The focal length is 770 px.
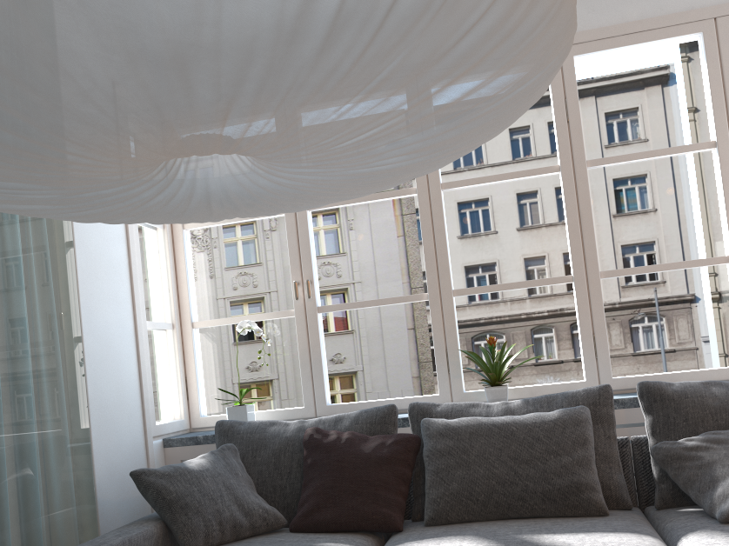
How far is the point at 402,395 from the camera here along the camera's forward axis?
195ft

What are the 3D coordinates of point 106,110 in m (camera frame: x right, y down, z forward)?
(-0.38, -0.24, 1.14)

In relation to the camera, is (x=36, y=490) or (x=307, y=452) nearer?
(x=36, y=490)

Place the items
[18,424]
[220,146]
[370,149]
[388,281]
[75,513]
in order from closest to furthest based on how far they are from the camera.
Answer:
[220,146] → [370,149] → [18,424] → [75,513] → [388,281]

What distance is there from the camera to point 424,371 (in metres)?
59.1

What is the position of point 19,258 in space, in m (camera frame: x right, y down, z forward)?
(-1.26, -0.05, 2.78)

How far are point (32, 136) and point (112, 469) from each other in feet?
7.52

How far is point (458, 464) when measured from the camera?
9.40ft

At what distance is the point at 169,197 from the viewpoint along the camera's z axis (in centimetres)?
168

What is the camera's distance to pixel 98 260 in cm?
333

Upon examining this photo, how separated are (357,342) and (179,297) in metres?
57.4

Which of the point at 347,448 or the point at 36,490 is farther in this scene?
the point at 347,448

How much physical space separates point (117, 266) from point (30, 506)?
3.97 feet

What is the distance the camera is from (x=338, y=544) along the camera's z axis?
2656 millimetres

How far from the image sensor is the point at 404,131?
1415 mm

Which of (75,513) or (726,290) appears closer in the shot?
(75,513)

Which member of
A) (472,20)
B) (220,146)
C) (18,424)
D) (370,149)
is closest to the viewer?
(472,20)

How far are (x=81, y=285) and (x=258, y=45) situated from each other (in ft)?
7.77

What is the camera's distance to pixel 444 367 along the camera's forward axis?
374 cm

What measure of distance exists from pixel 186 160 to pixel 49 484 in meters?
1.70

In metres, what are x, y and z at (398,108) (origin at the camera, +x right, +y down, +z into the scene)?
(0.06, -0.27, 1.31)

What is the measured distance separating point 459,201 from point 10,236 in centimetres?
5839

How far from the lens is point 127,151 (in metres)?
1.31
